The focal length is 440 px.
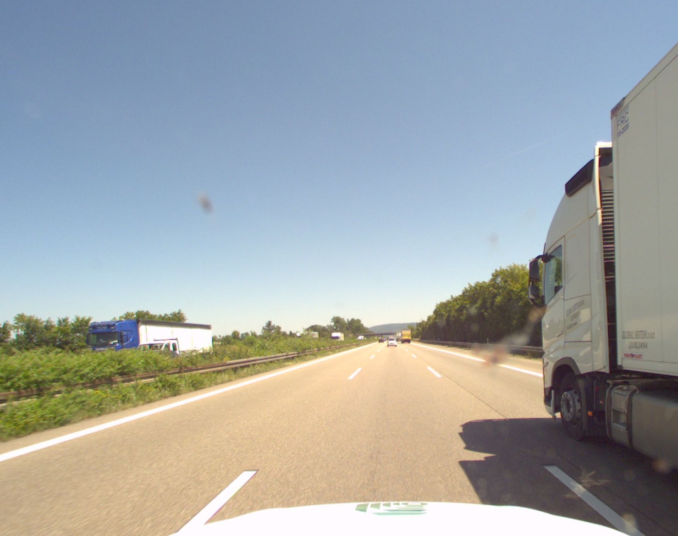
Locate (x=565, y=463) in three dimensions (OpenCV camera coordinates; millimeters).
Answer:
(2654, 2237, 4677)

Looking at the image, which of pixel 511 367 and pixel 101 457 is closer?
pixel 101 457

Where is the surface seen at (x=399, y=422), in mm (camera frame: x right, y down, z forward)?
(1124, 2756, 7708)

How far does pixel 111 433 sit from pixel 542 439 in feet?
22.7

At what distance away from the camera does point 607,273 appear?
16.3 feet

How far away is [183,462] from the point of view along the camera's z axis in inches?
219

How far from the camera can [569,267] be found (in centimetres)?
612

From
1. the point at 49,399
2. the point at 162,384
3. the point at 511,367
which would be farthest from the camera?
the point at 511,367

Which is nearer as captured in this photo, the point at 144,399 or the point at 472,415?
the point at 472,415

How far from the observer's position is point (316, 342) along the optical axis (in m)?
40.5

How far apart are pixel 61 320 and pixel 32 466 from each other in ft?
298

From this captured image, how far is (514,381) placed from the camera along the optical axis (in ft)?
44.5

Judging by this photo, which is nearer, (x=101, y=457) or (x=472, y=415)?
(x=101, y=457)

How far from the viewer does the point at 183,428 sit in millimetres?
7680

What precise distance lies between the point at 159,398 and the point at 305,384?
15.5 ft

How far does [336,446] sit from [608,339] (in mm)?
3809

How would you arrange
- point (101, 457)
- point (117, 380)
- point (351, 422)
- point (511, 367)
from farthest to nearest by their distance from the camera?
point (511, 367) → point (117, 380) → point (351, 422) → point (101, 457)

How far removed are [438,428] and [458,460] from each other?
1981 mm

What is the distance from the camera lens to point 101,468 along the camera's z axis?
5446 millimetres

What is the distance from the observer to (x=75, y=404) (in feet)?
30.4

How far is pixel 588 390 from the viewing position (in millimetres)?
5493

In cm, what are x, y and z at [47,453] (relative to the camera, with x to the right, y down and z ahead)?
(-401, 256, 633)

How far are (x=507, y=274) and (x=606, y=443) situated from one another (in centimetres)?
4125
